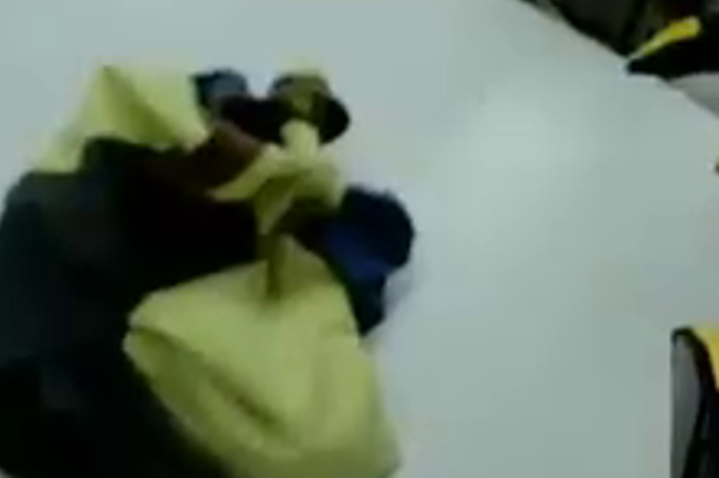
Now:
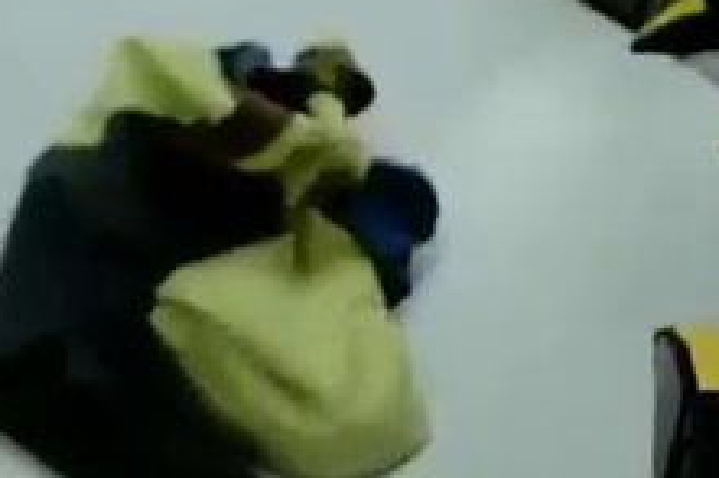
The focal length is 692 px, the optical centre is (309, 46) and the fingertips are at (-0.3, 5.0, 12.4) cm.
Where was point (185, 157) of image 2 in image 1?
[161, 185]
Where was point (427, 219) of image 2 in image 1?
[402, 245]
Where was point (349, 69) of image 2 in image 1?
[325, 97]
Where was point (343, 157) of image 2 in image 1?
[316, 185]
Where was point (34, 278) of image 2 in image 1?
[10, 304]
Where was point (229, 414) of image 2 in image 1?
[198, 439]
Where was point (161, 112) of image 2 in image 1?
[136, 139]
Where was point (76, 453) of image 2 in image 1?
out of view
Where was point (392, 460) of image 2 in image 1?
out of view
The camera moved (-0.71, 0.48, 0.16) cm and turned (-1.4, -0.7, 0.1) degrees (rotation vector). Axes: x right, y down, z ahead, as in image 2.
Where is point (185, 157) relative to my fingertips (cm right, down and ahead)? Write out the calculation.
Match in image 1: (161, 185)
Lens distortion: too large to triangulate
Estimated depth ≈ 27.5 cm
Right of the camera = (x - centre x) × depth / focal length = (185 - 309) × 27.5 / 692 = -4.9 cm
Down from the camera = (y - centre y) × depth / focal length = (157 - 46) × 27.5 / 692 = 4.4 cm
From the fingertips = (right, down, depth) - fingertips = (-4.9, 4.4, 27.5) - (-0.3, 5.0, 12.4) = (-4.6, -0.6, 15.1) cm
Between the fingers? no
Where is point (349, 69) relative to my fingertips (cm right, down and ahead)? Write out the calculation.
Match in image 1: (325, 97)
Lens distortion: too large to triangulate
Estimated depth ≈ 32.7 cm
Right of the camera = (x - centre x) × depth / focal length = (349 - 309) × 32.7 / 692 = 1.9 cm
Down from the camera = (y - centre y) × depth / focal length = (69 - 46) × 32.7 / 692 = 1.1 cm
From the fingertips = (right, down, depth) - fingertips = (1.9, 1.1, 32.7) - (-0.3, 5.0, 12.4) = (2.2, -3.9, 20.3) cm
Between the fingers? no
